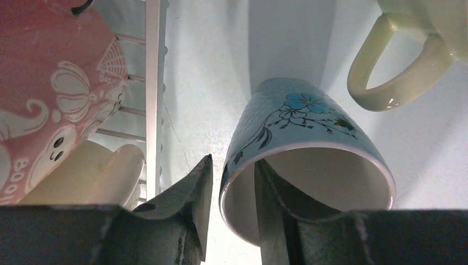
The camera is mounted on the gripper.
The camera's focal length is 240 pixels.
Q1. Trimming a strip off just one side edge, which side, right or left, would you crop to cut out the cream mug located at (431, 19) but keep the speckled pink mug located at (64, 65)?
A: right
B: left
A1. A: right

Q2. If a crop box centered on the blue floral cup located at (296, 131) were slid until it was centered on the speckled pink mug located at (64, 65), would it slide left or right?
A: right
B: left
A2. B: left

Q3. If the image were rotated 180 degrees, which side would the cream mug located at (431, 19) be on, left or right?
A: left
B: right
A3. A: left

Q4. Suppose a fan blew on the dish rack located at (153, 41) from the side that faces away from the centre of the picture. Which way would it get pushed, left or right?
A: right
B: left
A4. A: right

